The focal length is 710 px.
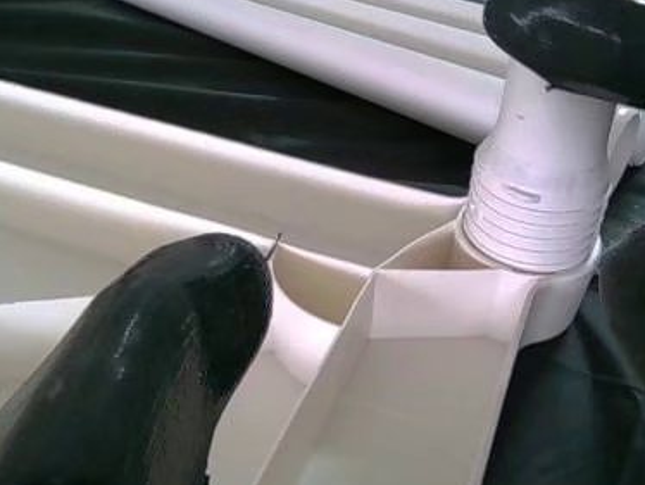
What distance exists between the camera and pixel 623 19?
17.1cm

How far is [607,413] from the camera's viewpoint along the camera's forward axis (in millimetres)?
223

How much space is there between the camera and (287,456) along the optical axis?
0.18m

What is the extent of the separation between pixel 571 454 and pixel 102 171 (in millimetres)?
218

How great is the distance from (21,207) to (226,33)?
0.732 ft

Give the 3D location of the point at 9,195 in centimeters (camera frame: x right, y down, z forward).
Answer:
(-12.1, -1.8, 28.1)

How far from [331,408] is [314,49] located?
26.5 cm

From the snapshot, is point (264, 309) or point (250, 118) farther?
point (250, 118)

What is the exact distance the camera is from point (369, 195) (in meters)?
0.27

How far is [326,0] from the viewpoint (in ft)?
1.53

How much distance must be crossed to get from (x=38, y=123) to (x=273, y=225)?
0.12 metres

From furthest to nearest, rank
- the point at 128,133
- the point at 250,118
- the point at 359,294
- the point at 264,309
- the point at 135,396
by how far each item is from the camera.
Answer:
the point at 250,118 > the point at 128,133 > the point at 359,294 > the point at 264,309 > the point at 135,396

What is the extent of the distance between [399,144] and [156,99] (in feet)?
0.46

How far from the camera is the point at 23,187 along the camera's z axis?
280mm

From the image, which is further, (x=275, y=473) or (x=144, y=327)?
(x=275, y=473)

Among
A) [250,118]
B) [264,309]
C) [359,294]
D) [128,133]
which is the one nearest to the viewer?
[264,309]

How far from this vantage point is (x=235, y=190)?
28.7cm

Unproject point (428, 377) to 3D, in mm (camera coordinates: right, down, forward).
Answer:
(33, 41, 214)

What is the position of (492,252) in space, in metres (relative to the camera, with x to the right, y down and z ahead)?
(0.058, 0.003, 0.236)

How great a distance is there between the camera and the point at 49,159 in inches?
12.41

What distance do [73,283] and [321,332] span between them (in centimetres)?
9.5

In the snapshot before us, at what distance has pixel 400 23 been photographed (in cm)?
43.6

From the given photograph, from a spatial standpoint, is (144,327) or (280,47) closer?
(144,327)
